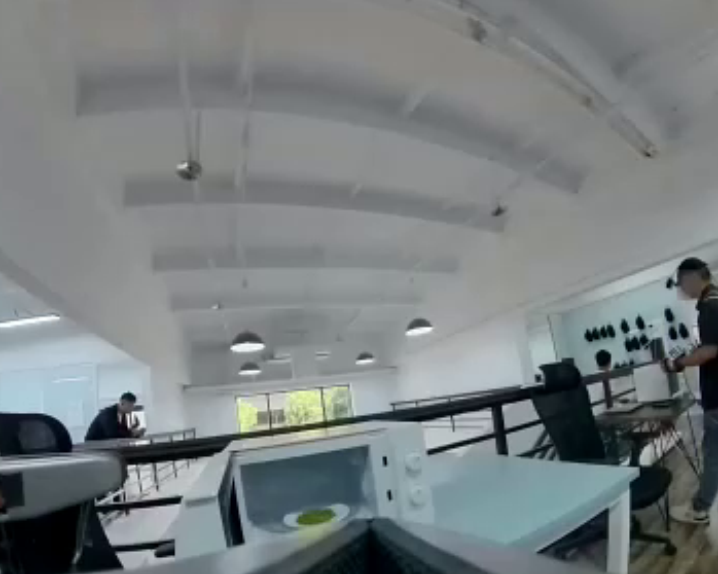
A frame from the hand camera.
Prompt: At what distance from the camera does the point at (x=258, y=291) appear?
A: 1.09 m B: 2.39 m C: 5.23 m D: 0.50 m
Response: C: 5.23 m

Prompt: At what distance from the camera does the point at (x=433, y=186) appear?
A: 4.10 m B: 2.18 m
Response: A: 4.10 m

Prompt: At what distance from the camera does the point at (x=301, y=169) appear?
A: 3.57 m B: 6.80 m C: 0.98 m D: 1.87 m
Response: A: 3.57 m

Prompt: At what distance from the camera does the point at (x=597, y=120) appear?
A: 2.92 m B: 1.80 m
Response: A: 2.92 m

